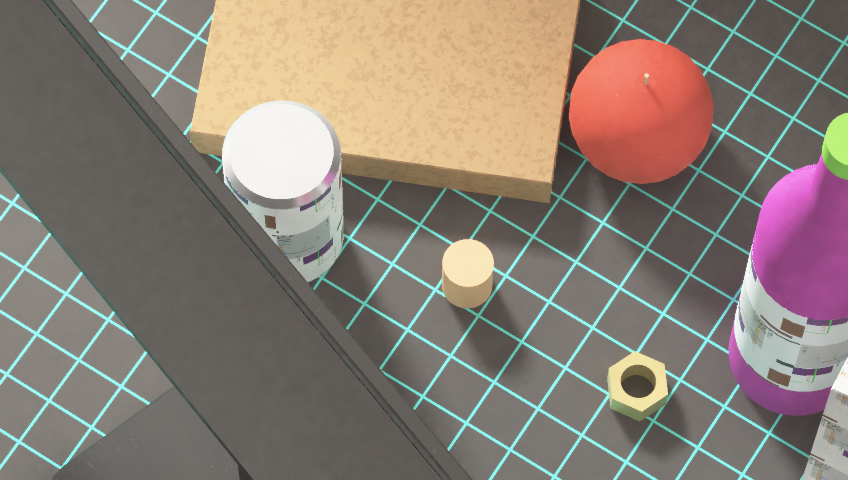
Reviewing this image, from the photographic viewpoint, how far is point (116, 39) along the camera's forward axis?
2.149 m

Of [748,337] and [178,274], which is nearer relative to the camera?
[178,274]

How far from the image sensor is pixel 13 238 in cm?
209.9

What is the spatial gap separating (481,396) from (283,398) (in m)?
0.381

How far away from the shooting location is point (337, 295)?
208.6 centimetres

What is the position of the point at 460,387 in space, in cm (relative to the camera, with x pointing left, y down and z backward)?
(-2.1, 8.5, -206.5)

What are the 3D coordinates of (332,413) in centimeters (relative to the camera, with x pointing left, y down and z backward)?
(4.1, 7.9, -162.3)

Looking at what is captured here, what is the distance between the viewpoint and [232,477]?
80.00 inches

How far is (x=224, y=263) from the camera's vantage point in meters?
1.622

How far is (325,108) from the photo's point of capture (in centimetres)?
210.1

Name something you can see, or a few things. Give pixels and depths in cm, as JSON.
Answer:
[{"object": "nut", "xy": [640, 368], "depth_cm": 205.8}]

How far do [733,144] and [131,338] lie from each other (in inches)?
14.73

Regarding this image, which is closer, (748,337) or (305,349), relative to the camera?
(305,349)

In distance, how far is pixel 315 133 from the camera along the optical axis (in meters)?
1.992

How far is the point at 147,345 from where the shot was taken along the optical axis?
75.23 inches

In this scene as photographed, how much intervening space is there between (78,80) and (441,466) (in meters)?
0.272

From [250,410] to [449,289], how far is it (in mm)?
310
